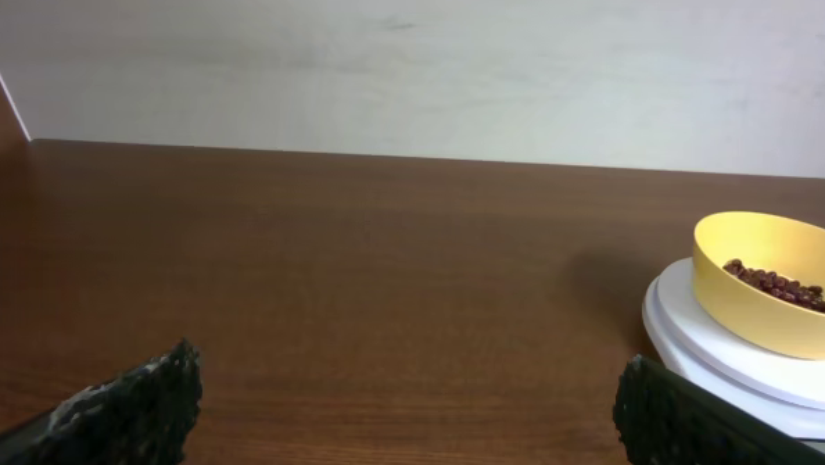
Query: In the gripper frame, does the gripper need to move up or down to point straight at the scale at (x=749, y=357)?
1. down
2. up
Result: 1. down
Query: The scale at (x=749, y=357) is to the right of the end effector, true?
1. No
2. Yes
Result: 2. Yes
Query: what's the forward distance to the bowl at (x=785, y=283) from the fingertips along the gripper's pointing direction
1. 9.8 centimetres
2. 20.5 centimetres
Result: 2. 20.5 centimetres
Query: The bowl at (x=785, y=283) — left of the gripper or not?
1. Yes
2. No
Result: 2. No
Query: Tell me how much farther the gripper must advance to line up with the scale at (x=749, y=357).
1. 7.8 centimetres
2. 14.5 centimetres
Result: 2. 14.5 centimetres
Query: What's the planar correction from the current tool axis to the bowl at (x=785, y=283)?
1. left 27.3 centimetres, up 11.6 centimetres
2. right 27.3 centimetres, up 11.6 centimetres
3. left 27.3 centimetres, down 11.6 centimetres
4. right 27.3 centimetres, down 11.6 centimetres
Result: 4. right 27.3 centimetres, down 11.6 centimetres
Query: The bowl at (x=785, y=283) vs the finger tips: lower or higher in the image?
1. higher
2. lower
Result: 1. higher
